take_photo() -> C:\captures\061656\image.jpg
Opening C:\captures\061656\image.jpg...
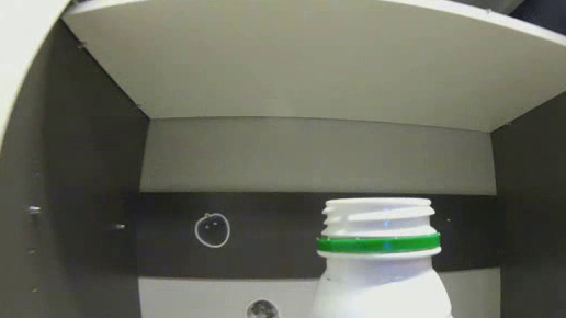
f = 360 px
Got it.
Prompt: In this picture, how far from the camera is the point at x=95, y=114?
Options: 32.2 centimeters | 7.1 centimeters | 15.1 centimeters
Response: 32.2 centimeters

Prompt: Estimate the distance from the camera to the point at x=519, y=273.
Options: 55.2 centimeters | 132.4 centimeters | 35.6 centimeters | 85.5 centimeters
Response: 35.6 centimeters

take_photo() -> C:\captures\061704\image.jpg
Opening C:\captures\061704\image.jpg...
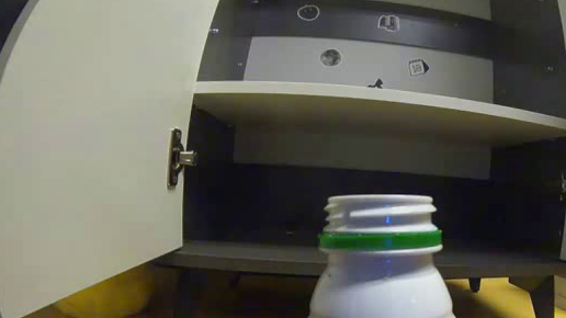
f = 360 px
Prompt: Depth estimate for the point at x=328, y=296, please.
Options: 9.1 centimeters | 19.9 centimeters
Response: 9.1 centimeters

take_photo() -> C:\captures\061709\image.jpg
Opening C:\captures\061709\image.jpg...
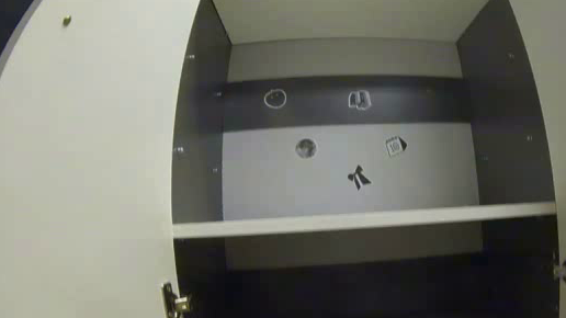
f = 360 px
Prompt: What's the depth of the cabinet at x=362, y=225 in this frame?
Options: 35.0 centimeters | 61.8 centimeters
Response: 35.0 centimeters

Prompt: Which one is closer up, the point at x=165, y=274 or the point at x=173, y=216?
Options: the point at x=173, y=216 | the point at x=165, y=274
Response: the point at x=165, y=274

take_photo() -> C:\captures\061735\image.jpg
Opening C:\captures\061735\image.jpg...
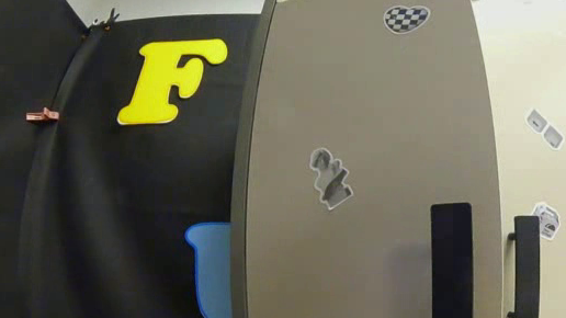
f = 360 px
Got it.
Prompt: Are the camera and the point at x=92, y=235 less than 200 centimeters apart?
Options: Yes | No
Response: Yes

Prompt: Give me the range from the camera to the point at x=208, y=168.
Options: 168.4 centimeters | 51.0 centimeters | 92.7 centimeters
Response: 92.7 centimeters

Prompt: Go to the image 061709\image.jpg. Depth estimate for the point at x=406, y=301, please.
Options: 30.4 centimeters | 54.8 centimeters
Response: 54.8 centimeters

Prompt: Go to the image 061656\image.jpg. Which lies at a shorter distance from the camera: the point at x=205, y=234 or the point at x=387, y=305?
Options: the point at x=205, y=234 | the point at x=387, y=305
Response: the point at x=387, y=305

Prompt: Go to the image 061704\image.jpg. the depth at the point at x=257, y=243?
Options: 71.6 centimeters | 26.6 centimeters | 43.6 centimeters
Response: 43.6 centimeters

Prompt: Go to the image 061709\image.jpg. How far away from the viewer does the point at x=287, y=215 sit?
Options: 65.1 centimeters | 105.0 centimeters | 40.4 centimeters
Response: 65.1 centimeters

